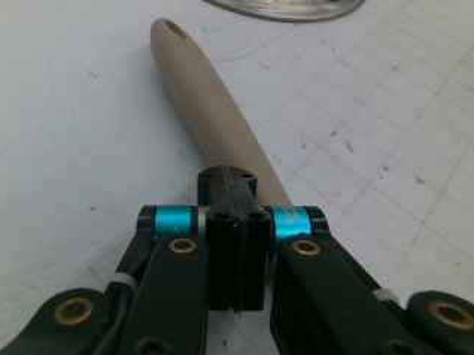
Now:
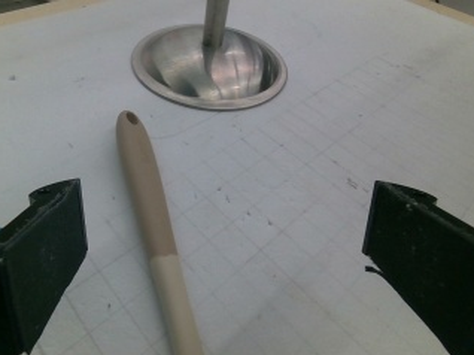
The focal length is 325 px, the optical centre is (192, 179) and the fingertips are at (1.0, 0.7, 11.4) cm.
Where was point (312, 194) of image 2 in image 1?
[459, 135]
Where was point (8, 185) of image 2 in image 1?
[0, 142]
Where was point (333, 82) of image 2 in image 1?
out of view
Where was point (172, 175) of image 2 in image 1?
[260, 114]
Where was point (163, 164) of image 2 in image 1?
[242, 99]
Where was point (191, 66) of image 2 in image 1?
out of view
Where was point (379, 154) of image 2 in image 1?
out of view
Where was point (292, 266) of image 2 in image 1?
out of view
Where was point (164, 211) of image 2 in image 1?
[267, 166]
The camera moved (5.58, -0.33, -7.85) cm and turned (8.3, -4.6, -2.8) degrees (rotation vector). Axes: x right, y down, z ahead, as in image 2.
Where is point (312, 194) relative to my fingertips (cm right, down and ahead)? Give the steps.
Same point in image 1: (459, 135)
Lens distortion: small
Without the rotation = (459, 135) rotated by (-8.3, 4.6, 2.8) degrees = (505, 195)
Shift in x = 505 - 312 = 193 px
Pixels from centre = 505 - 192 = 313 px
Depth = (focal length * move right - pixels from centre * move ahead) / shift = (325 * 5.58 - 313 * (-7.85)) / 193 = (1813.5 - (-2457.05)) / 193 = 4270.55 / 193 = 22.1 cm
Right of the camera = (x - centre x) * depth / focal length = (312 - 192) * 22.1 / 325 = 8.2 cm
Down from the camera = (y - centre y) * depth / focal length = (194 - 179) * 22.1 / 325 = 1.0 cm
Offset = (right, down, depth) - fingertips = (8.2, 1.0, 22.1) - (1.0, 0.7, 11.4) = (7.2, 0.3, 10.7) cm
If I closed now, would that point be between the fingertips? no
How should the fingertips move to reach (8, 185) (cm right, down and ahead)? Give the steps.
Same point in image 1: (0, 142)
Lens distortion: small
Without the rotation = (0, 142) rotated by (-8.3, 4.6, 2.8) degrees = (36, 182)
Shift in x = 36 - 8 = 28 px
Pixels from centre = 36 - 192 = -156 px
Depth = (focal length * move right - pixels from centre * move ahead) / shift = (325 * 5.58 - (-156) * (-7.85)) / 28 = (1813.5 - 1224.6) / 28 = 588.9 / 28 = 21.0 cm
Right of the camera ~ -12.0 cm
Down from the camera ~ 0.4 cm
Offset = (right, down, depth) - fingertips = (-12.0, 0.4, 21.0) - (1.0, 0.7, 11.4) = (-13.0, -0.3, 9.6) cm
If I closed now, would that point be between the fingertips? no
